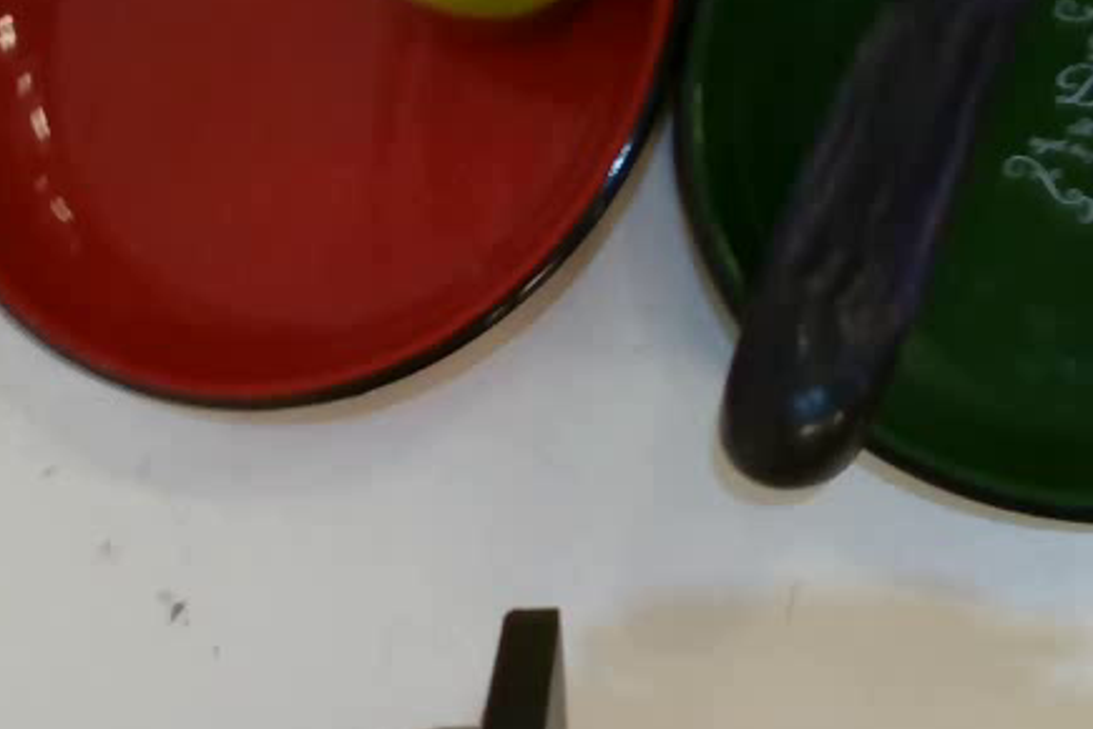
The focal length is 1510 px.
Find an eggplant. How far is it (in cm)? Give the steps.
Position in the image: (840, 285)
Opposite edges: (831, 105), (963, 160)
Apparent size = √((963 - 831)² + (160 - 105)²) = 143 px
True size ≈ 3.5 cm
Depth = focal length × true size / apparent size = 1510 × 3.5 / 143 = 37.0 cm
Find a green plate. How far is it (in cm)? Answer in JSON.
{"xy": [1061, 390], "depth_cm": 40.6}
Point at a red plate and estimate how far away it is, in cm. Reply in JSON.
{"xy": [247, 182], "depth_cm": 47.3}
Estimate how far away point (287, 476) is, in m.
0.46
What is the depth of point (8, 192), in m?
0.47
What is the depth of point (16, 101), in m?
0.48
